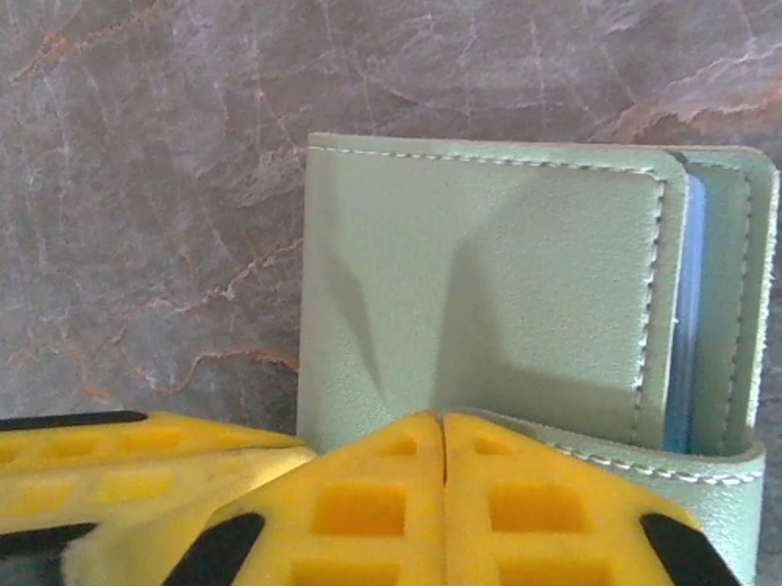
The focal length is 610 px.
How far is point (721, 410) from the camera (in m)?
0.087
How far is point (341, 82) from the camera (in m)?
0.128
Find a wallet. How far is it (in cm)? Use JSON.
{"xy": [567, 293], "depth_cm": 8.7}
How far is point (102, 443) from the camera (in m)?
0.103
